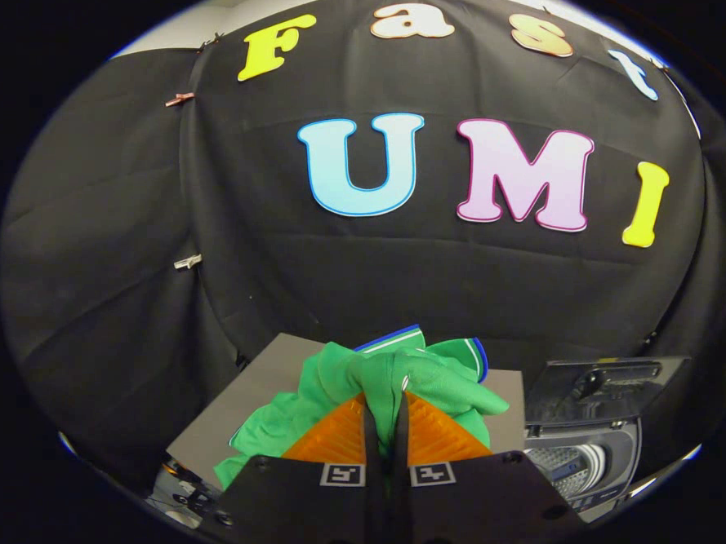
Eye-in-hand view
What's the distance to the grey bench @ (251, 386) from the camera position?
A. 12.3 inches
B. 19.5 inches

A

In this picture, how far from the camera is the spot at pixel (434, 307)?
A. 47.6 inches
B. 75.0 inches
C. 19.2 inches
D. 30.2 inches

D

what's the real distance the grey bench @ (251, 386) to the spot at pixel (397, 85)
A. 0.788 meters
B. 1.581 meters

A

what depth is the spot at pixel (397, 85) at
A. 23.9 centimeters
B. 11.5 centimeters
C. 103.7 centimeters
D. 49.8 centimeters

D

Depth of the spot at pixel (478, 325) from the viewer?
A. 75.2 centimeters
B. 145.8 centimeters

A

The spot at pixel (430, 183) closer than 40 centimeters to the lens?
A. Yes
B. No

B

